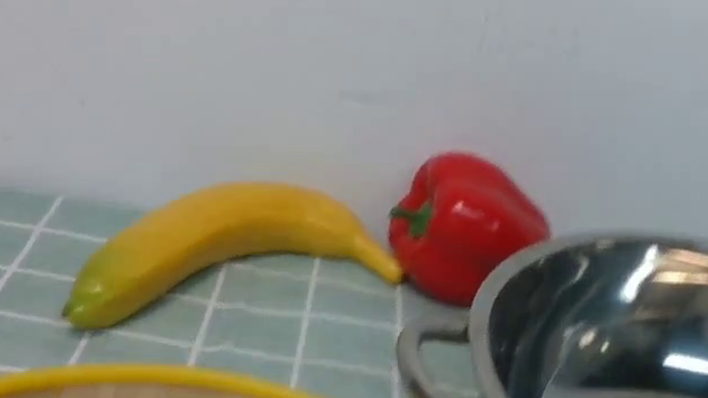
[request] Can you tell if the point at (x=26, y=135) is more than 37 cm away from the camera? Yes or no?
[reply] yes
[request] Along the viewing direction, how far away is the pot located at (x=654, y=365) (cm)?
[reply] It's about 48 cm away.
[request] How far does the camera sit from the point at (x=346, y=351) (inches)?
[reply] About 19 in.
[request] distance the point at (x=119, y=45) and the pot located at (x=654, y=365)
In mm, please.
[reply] approx 313 mm
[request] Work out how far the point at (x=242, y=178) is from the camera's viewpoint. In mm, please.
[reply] Maybe 579 mm.
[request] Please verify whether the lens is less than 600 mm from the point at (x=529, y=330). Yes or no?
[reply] yes
